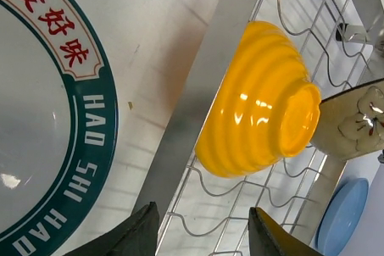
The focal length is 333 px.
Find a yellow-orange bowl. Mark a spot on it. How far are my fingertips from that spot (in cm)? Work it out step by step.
Where the fingertips would meet: at (202, 211), depth: about 14.9 cm
Yellow-orange bowl: at (260, 102), depth: about 22.7 cm
Ahead = object depth - fingertip depth = 22.7 - 14.9 = 7.8 cm
Right of the fingertips: about 3.6 cm
Down from the fingertips: about -6.6 cm
Total distance = sqrt(ahead^2 + right^2 + down^2) = sqrt(7.8^2 + 3.6^2 + (-6.6)^2) = 10.8 cm
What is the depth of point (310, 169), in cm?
54.3
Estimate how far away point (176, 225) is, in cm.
34.3
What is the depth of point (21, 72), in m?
0.184
